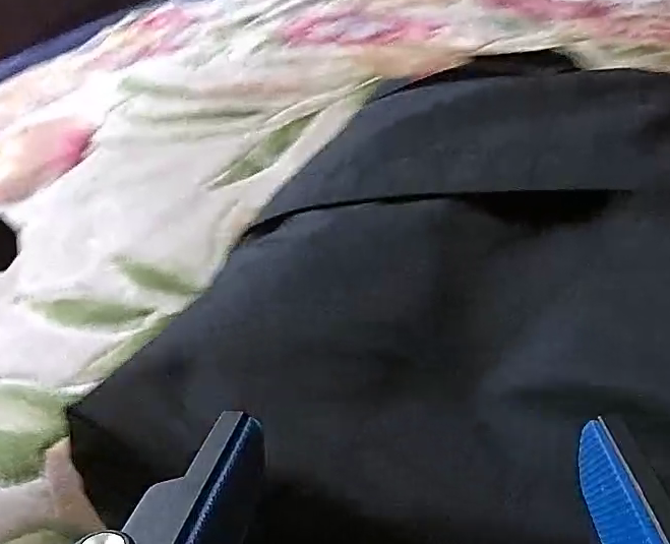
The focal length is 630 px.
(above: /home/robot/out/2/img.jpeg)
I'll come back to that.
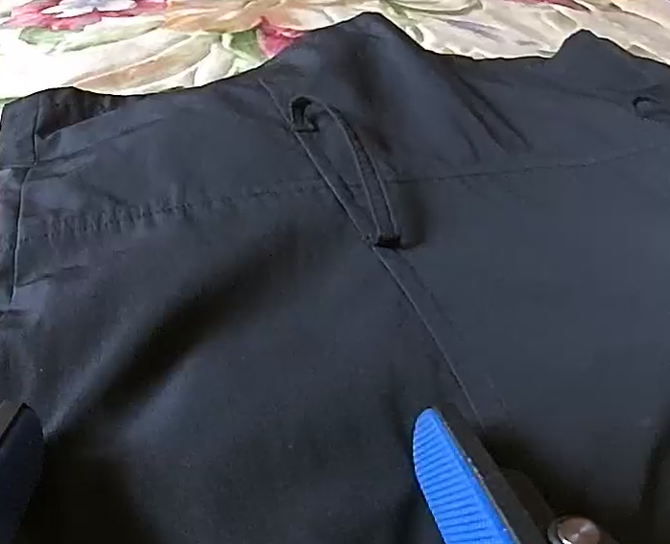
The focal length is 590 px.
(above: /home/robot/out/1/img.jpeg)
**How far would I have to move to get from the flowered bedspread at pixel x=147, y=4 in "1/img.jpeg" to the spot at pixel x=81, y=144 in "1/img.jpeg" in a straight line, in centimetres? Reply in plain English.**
~36.1 cm

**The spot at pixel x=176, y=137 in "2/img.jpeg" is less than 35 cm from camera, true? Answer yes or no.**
No.

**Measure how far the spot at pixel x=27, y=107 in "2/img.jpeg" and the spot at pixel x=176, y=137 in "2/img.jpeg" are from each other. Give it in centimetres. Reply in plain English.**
It comes to 25.7 cm.

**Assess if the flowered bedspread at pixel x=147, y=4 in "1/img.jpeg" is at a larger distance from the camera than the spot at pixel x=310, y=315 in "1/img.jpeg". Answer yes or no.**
Yes.

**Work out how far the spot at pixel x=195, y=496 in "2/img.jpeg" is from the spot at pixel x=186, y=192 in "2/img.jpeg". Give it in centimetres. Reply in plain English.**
~36.8 cm

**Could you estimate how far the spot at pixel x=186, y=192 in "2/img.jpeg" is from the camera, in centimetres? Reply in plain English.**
I'd say 43.5 cm.

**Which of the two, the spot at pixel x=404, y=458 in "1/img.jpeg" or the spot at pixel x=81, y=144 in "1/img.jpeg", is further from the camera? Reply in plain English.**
The spot at pixel x=81, y=144 in "1/img.jpeg", it's more distant.

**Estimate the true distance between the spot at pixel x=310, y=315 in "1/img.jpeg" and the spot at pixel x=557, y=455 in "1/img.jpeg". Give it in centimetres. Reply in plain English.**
The distance is about 6.9 cm.

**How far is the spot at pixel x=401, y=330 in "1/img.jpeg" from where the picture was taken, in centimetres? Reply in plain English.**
The depth is 14.7 cm.

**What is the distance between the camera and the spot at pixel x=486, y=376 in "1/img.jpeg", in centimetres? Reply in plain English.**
About 13.7 cm from the camera.

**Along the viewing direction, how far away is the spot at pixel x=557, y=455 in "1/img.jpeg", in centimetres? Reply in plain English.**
Estimated at 12.3 cm.

